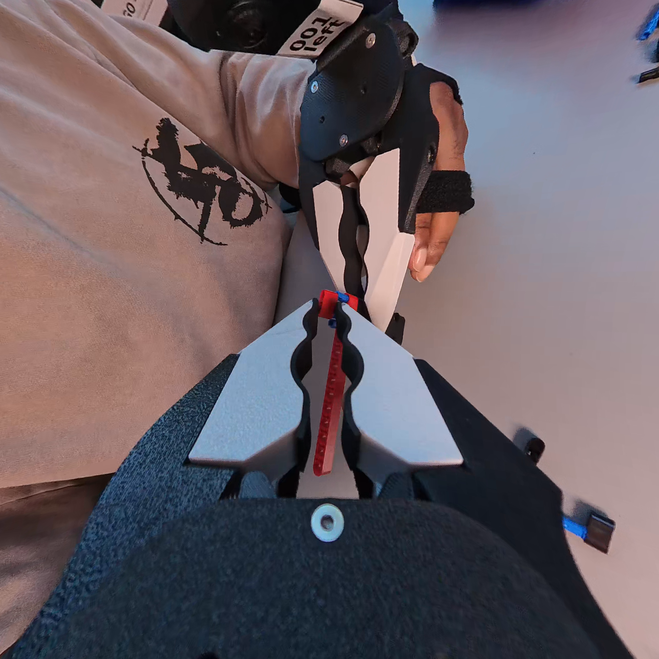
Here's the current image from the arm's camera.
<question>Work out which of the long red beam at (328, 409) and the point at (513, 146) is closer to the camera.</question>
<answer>That's the long red beam at (328, 409).</answer>
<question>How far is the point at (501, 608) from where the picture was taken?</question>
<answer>About 4.0cm from the camera.</answer>
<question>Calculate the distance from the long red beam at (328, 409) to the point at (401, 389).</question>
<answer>Approximately 8.0cm.</answer>
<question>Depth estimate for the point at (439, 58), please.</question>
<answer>Roughly 28.5cm.</answer>
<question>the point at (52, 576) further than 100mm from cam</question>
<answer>yes</answer>
